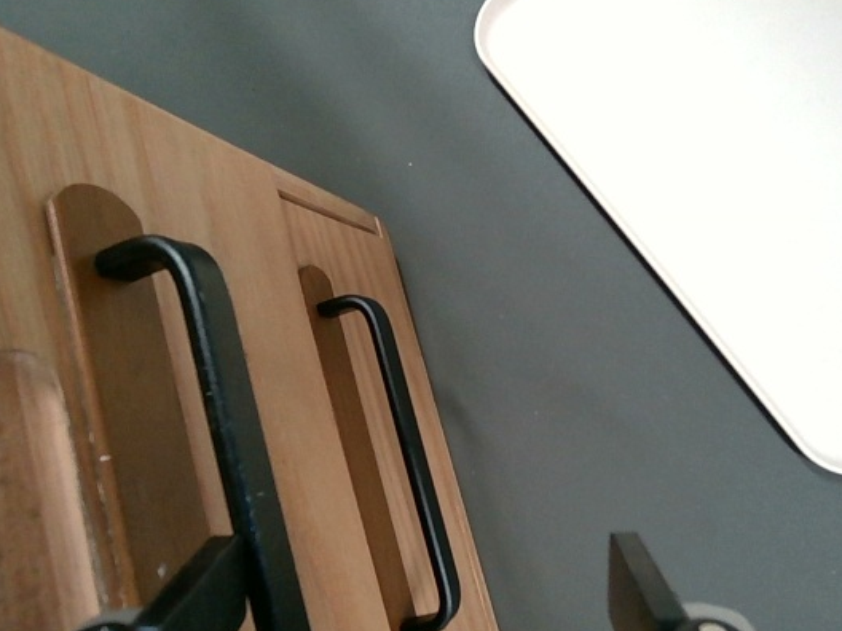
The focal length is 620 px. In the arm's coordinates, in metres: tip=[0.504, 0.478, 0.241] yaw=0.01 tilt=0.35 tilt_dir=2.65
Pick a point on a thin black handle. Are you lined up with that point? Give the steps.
Thin black handle: at (131, 260)
Spot straight below the gripper: (570, 425)
Error right in the picture: about -0.083 m
Error up in the picture: about 0.077 m
Picture right, in the arm's axes = (cos(yaw), sin(yaw)) = (cos(0.01), sin(0.01)) = (1.000, 0.010)
Picture up, in the arm's axes = (-sin(yaw), cos(yaw)) = (-0.010, 1.000)
Move = error right * picture right + error up * picture up = -0.083 * (1.000, 0.010) + 0.077 * (-0.010, 1.000) = (-0.084, 0.076) m
New position = tip + move = (0.504, 0.478) + (-0.084, 0.076) = (0.420, 0.554) m
Distance to move = sqrt((-0.084)^2 + 0.076^2) = 0.113 m
Lined up (within 0.02 m)? 0.113 >= 0.02, so no
